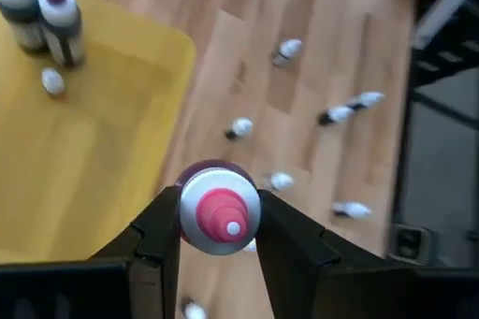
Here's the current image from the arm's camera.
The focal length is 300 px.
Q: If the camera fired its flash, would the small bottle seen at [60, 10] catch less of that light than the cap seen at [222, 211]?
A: yes
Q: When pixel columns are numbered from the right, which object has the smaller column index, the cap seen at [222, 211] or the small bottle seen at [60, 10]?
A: the cap
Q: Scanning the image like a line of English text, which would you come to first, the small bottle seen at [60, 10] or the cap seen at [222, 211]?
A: the small bottle
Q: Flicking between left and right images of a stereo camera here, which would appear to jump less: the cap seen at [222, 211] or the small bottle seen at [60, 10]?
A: the small bottle
